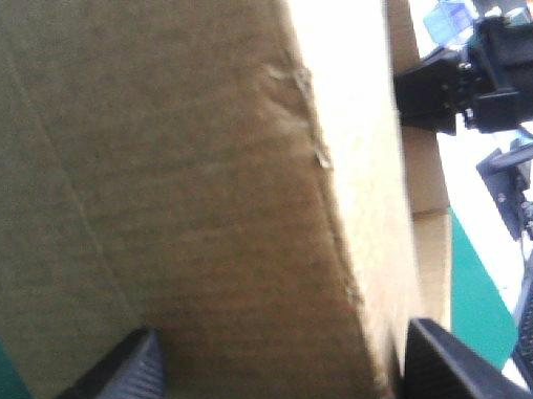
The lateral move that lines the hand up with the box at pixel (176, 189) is 0.021m to the left.
